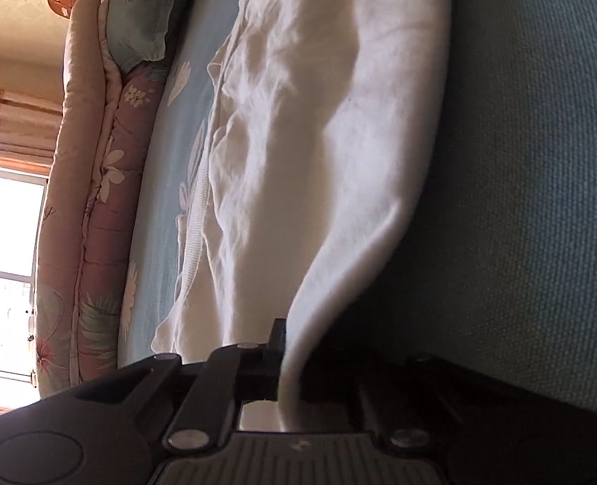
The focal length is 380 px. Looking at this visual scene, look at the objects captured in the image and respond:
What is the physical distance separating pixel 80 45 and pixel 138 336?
0.702 metres

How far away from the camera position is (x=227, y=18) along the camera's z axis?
374mm

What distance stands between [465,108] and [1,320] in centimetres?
276.3

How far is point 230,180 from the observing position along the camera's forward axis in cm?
21.2

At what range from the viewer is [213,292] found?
0.236 meters

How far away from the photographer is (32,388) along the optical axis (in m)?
1.934

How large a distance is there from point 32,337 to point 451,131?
105.17 inches

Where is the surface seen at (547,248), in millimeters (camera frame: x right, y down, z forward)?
(59, 1, 76)

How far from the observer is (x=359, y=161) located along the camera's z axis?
4.75 inches

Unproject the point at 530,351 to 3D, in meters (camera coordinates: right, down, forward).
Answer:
(0.055, 0.026, 0.075)

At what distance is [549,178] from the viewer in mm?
76

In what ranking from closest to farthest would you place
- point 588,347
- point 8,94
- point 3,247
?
point 588,347 < point 8,94 < point 3,247

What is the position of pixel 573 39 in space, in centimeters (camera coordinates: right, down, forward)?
(7.2, -5.3, 6.8)

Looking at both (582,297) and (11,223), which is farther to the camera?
(11,223)

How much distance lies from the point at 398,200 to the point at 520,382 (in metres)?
0.058

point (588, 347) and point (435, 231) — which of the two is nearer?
point (588, 347)

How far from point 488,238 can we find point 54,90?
2.625 meters

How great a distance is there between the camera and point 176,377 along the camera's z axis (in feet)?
0.281

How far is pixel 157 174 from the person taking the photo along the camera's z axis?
0.563 metres

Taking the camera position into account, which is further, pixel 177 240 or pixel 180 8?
pixel 180 8

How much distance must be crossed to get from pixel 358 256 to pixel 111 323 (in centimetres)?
79.7

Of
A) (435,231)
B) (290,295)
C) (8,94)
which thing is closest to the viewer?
(435,231)

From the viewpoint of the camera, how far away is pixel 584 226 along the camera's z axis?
2.65 inches
